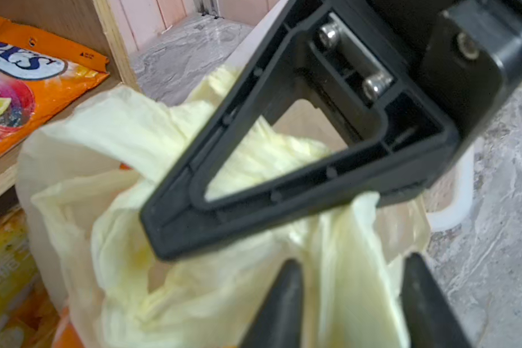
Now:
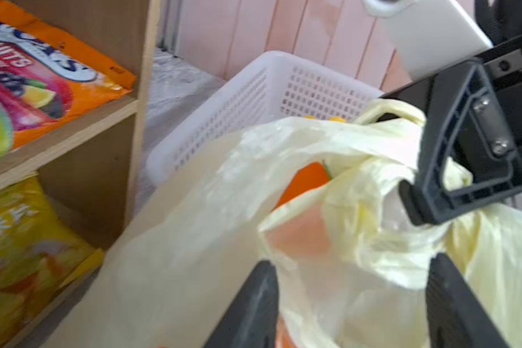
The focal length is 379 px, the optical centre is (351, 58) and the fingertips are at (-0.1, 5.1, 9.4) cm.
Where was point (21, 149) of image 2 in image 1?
out of view
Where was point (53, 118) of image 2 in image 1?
[14, 127]
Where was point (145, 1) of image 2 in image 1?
out of view
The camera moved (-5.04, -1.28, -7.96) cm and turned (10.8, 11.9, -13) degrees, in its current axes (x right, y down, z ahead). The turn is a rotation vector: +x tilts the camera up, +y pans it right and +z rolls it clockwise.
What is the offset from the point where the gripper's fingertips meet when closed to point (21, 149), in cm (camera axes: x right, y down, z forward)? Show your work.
Same point in image 1: out of view, so can't triangulate
Estimated depth ≈ 23.9 cm
Right of the camera ≈ -20.9 cm
Down from the camera ≈ 5.3 cm
Offset = (right, down, depth) - fingertips = (-20.9, 5.3, 23.9) - (-0.1, 5.1, 9.4) = (-20.8, 0.2, 14.5) cm
Between the fingers? no
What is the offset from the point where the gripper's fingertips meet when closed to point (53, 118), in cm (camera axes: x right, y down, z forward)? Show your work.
Same point in image 1: (14, 127)
Lens distortion: small
Without the rotation = (14, 127) rotated by (-10.8, -11.9, 13) degrees = (-201, 118)
Disparity in x = -201 - 53 = -254 px
Pixels from centre = -201 - 351 = -552 px
Depth = (focal length · move right - pixels from centre · move ahead) / disparity = (379 · (-5.04) - (-552) · (-7.96)) / (-254) = (-1910.16 - 4393.92) / (-254) = -6304.08 / (-254) = 24.8 cm
Right of the camera ≈ -19.5 cm
Down from the camera ≈ 3.6 cm
Offset = (right, down, depth) - fingertips = (-19.5, 3.6, 24.8) - (-0.1, 5.1, 9.4) = (-19.4, -1.5, 15.4) cm
Between the fingers? no
